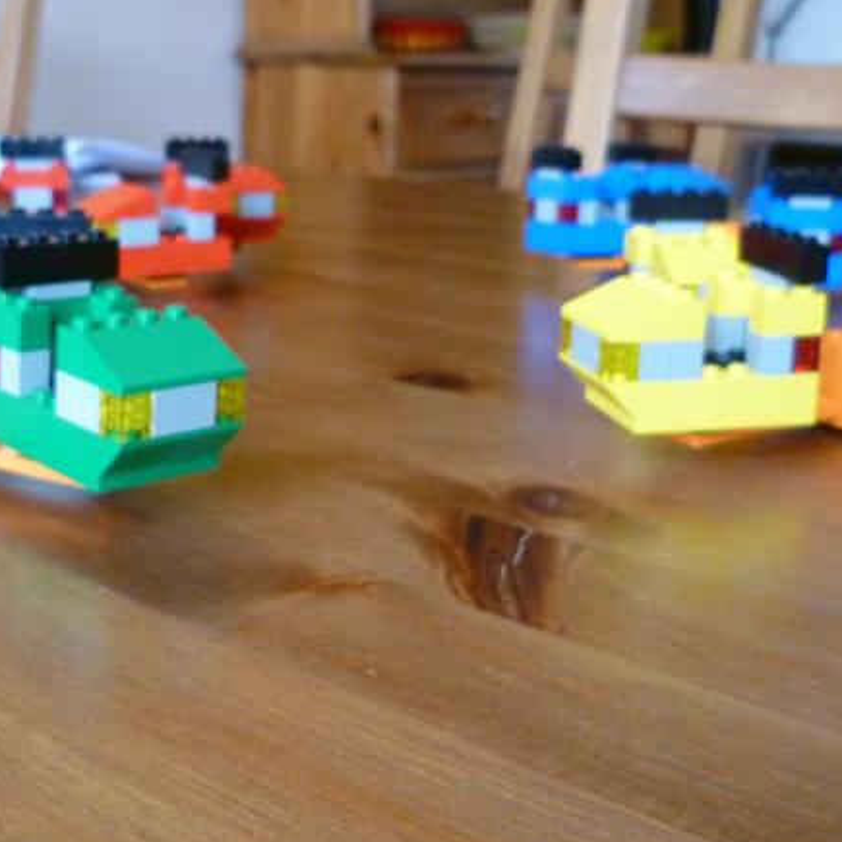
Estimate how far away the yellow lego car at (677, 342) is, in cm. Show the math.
Opposite edges: (560, 329), (826, 329)
Physical size ≈ 6.8 cm
Size in the image = 826 - 560 = 266 px
Focal length ≈ 1340 px
Distance = focal length · physical size / size in the image = 1340 · 6.8 / 266 = 34.3 cm
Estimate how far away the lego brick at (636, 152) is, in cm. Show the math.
Opposite edges: (608, 153), (663, 153)
Physical size ≈ 2.8 cm
Size in the image = 663 - 608 = 55 px
Distance = focal length · physical size / size in the image = 1340 · 2.8 / 55 = 68.2 cm
